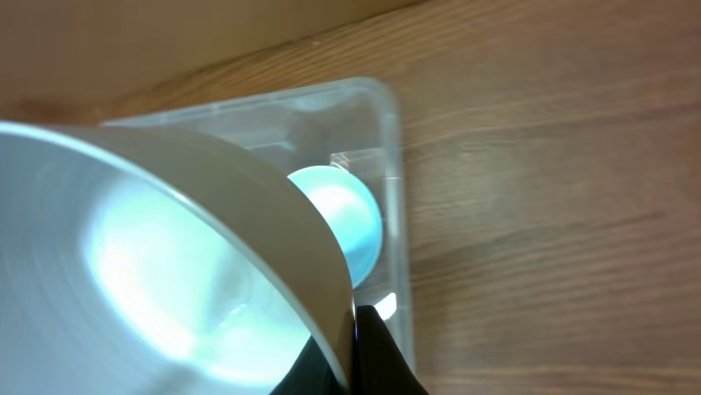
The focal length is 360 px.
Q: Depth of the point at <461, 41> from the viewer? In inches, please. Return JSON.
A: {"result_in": 14}
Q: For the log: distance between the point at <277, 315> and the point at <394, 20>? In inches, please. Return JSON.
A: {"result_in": 14}
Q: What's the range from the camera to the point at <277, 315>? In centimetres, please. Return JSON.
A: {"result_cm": 13}
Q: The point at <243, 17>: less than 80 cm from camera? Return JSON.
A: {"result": true}
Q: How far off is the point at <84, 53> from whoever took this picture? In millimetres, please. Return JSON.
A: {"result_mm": 385}
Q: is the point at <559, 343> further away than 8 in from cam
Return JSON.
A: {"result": true}
